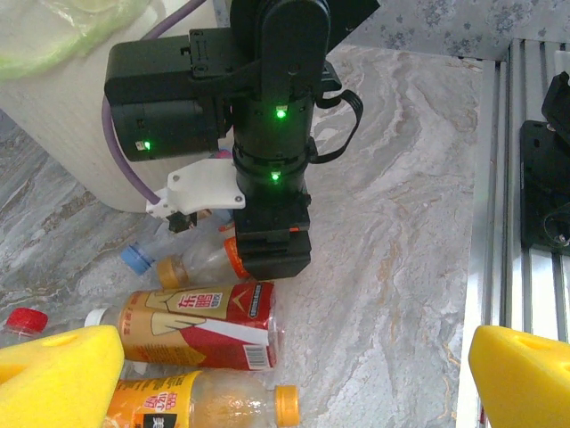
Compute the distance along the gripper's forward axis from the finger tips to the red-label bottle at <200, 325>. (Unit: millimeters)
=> 153 mm from the fingertips.
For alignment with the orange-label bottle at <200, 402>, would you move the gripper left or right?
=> Left, that's it.
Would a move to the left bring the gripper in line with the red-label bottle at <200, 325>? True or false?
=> true
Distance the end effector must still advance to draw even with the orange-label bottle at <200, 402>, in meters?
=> Roughly 0.109 m ahead of the tips.
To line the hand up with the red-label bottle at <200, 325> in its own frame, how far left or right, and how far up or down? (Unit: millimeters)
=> To line the gripper up with the red-label bottle at <200, 325> in its own frame, it should move 77 mm to the left and 138 mm down.
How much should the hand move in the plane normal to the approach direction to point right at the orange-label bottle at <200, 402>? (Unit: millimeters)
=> Move 71 mm to the left and 174 mm down.
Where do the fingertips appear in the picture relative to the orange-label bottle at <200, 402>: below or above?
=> The fingertips appear above the orange-label bottle at <200, 402> in the picture.
